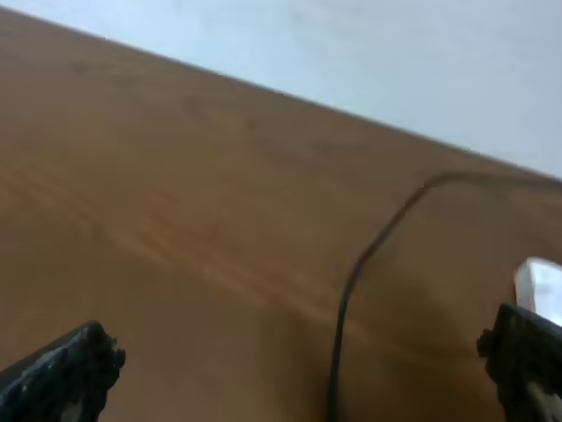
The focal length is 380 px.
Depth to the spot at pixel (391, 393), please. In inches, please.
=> Roughly 11.4in.
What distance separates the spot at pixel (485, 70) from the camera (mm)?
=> Its depth is about 464mm.
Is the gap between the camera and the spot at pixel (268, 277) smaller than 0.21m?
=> No.
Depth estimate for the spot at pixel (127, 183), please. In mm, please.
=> Roughly 417mm.
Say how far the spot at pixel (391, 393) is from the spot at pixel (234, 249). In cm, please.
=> Best guess: 18.4cm.
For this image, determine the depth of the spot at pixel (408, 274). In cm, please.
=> Around 36.9cm.
